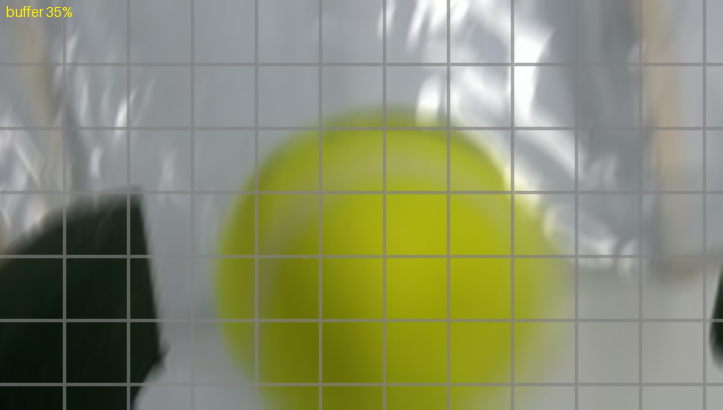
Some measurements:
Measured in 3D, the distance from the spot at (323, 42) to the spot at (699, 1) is 15.3 cm.
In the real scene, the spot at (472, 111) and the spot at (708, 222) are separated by 10.7 cm, point to point.
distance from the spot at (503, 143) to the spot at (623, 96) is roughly 5.3 cm
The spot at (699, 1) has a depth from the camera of 27.8 cm.
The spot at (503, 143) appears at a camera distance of 27.8 cm.
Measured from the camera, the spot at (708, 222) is 27.5 cm away.
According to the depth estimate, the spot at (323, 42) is 28.0 cm from the camera.
